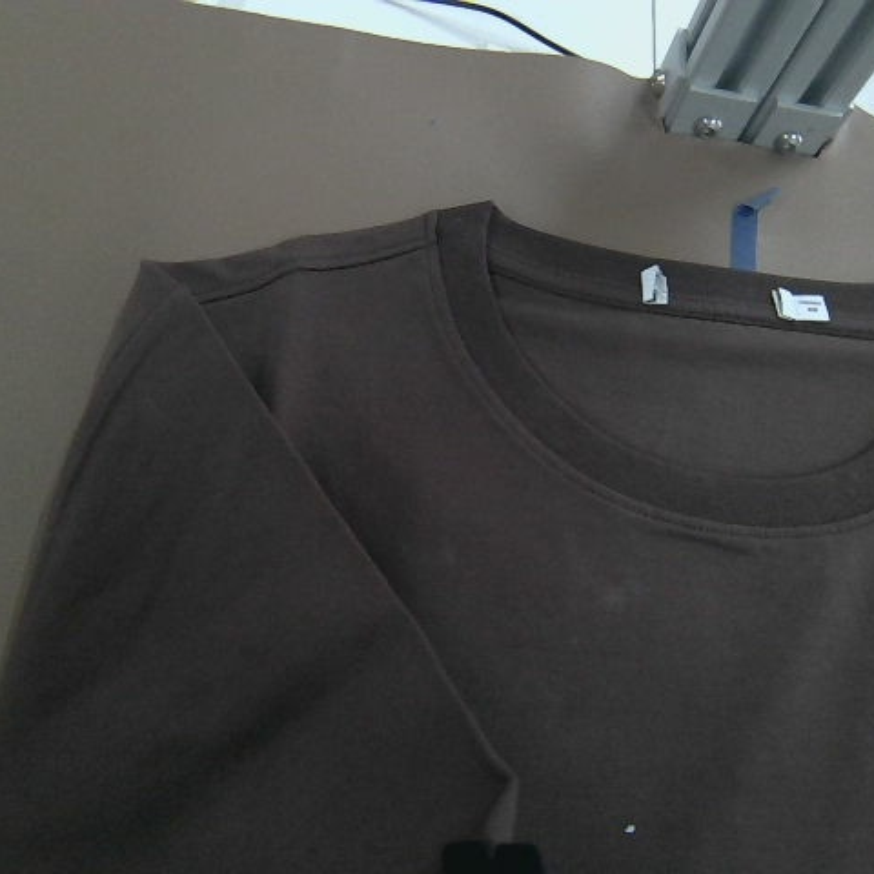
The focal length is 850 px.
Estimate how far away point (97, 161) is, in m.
0.298
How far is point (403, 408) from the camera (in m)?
0.273
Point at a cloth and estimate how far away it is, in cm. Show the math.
Position in the image: (445, 541)
Edges: (472, 204), (472, 838)
Span in the image = 838 - 204 = 634 px
Real span ≈ 20.7 cm
Depth = focal length · real span / span in the image = 850 · 20.7 / 634 = 27.8 cm
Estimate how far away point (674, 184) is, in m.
0.324
